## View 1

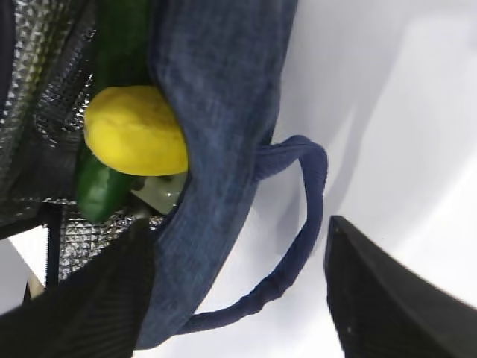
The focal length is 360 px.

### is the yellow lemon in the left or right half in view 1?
left

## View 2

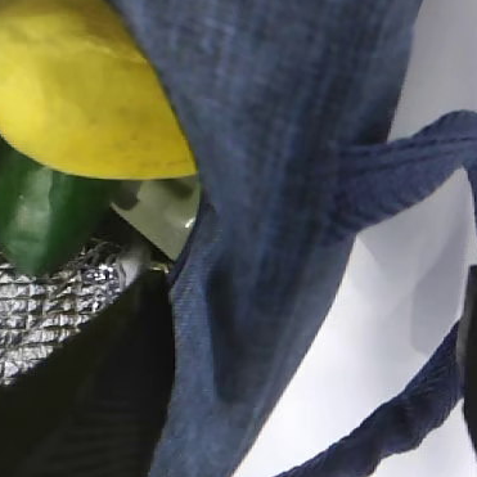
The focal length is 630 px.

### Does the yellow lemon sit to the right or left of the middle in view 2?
left

